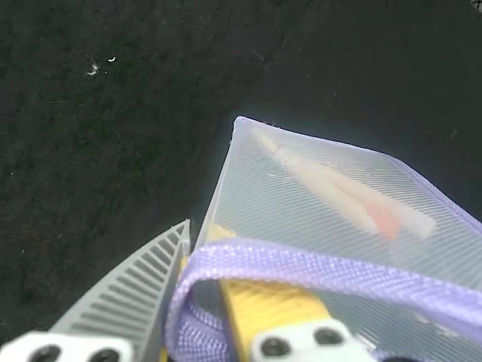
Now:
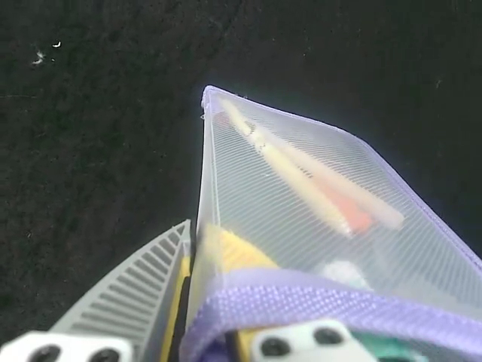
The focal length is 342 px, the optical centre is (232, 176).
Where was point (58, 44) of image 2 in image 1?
[112, 59]
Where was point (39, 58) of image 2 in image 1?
[94, 70]
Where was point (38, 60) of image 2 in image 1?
[92, 72]
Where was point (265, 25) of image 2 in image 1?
[303, 62]
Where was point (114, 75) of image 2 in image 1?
[160, 92]
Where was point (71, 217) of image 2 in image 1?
[101, 221]
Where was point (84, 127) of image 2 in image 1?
[126, 138]
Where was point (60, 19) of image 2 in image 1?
[116, 36]
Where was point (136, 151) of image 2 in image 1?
[171, 166]
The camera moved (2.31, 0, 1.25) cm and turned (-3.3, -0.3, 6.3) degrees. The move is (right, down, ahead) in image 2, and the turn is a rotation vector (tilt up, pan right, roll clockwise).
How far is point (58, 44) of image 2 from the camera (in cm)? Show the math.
Same point in image 1: (112, 59)
Lens distortion: small
With the camera's turn undone = (112, 59) rotated by (3.3, 0.3, -6.3) degrees = (98, 51)
Parallax in x = 98 − 58 = 40 px
Pixels from centre = 98 − 232 = -134 px
Depth = (focal length × move right − pixels from centre × move ahead) ÷ parallax = (342 × 2.31 − (-134) × 1.25) ÷ 40 = (790.02 − (-167.5)) ÷ 40 = 957.52 ÷ 40 = 23.9 cm
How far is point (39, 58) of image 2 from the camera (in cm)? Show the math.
Same point in image 1: (94, 70)
Lens distortion: small
With the camera's turn undone = (94, 70) rotated by (3.3, 0.3, -6.3) degrees = (81, 64)
Parallax in x = 81 − 39 = 42 px
Pixels from centre = 81 − 232 = -151 px
Depth = (focal length × move right − pixels from centre × move ahead) ÷ parallax = (342 × 2.31 − (-151) × 1.25) ÷ 42 = (790.02 − (-188.75)) ÷ 42 = 978.77 ÷ 42 = 23.3 cm
